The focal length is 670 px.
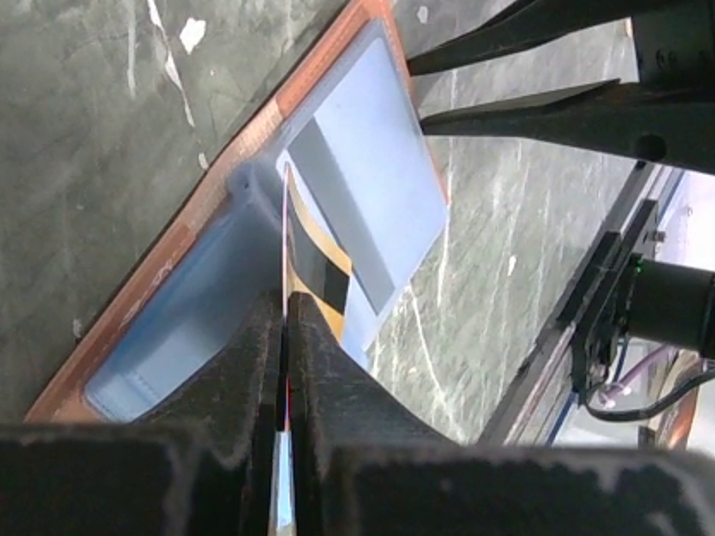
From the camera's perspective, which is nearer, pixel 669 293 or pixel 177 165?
pixel 177 165

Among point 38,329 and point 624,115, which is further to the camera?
point 624,115

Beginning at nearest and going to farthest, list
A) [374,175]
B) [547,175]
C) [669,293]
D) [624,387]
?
[374,175]
[547,175]
[669,293]
[624,387]

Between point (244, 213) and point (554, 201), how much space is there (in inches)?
10.85

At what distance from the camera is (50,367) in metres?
0.139

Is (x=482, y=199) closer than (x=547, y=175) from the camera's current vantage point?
Yes

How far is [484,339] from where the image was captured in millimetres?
347

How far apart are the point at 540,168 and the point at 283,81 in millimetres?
224

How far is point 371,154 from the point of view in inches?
8.11

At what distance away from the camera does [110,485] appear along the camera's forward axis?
32 millimetres

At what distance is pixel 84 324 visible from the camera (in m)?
0.144

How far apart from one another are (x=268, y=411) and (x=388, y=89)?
0.144 m

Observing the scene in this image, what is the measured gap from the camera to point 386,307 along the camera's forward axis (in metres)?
0.237

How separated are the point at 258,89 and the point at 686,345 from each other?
44.8cm

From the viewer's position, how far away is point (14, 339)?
131 mm

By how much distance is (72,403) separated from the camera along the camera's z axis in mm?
143

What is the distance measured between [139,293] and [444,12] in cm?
16.6

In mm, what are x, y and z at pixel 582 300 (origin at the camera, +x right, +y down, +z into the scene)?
(155, 22, 486)

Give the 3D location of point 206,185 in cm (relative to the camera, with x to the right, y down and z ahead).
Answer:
(-3.8, -2.1, 16.4)

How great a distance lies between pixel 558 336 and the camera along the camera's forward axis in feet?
1.495

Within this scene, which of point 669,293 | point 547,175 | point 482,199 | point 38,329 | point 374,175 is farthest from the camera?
point 669,293

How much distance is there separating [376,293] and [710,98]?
0.363 ft

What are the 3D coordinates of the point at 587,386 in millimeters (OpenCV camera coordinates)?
(163, 84, 501)
